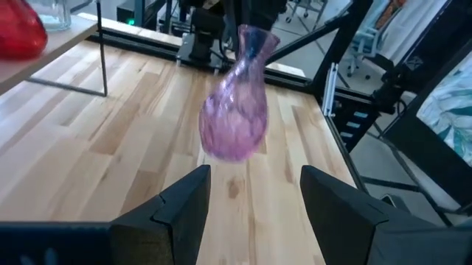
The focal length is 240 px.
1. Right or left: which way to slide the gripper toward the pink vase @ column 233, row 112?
left
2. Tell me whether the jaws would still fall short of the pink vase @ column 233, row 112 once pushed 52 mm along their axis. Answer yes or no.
yes
